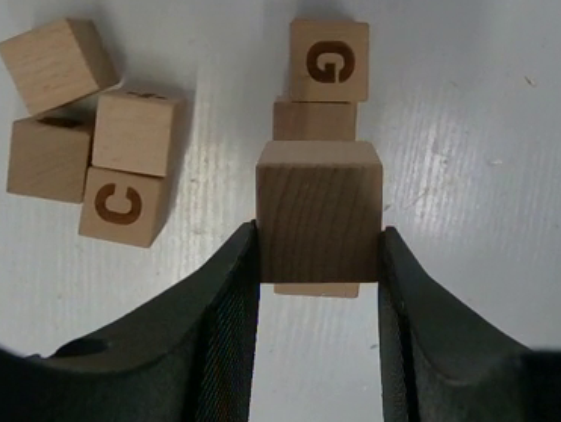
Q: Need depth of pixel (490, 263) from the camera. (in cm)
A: 28.4
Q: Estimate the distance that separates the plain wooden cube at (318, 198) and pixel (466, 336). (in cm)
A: 7.0
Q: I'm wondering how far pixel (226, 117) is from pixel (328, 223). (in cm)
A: 13.5
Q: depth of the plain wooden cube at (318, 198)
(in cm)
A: 14.4
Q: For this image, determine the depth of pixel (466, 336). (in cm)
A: 7.9
